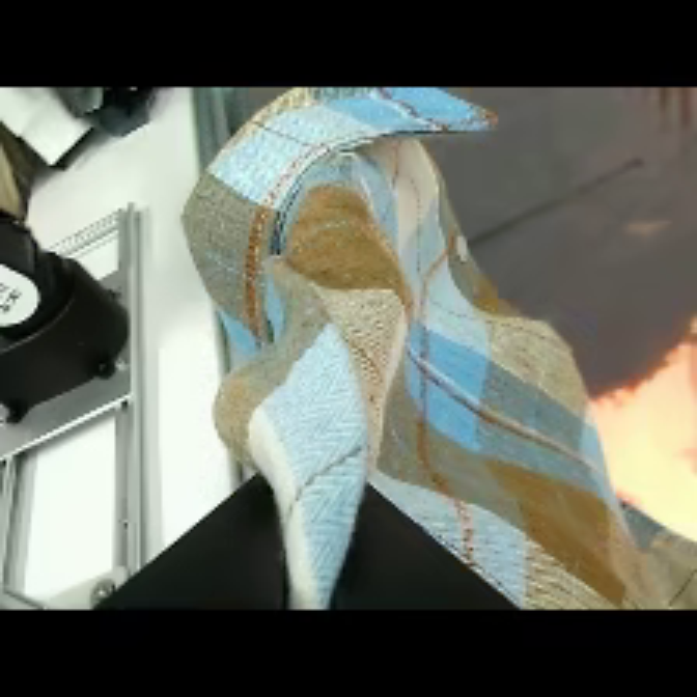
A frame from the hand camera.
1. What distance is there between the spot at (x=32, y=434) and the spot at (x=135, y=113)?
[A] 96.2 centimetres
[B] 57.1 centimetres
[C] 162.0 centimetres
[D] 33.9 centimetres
[B]
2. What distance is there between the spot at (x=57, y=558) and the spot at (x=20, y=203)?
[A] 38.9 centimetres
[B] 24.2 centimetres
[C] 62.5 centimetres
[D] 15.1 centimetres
[C]
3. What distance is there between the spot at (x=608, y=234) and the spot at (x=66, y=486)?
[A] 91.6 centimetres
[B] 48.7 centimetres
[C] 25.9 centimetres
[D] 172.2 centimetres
[B]
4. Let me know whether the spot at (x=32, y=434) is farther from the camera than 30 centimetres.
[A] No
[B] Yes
[B]
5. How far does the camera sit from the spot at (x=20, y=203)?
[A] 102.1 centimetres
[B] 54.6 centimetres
[A]
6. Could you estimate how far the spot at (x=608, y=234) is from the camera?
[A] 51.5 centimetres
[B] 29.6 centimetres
[A]
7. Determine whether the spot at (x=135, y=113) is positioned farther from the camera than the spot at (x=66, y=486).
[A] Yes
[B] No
[A]
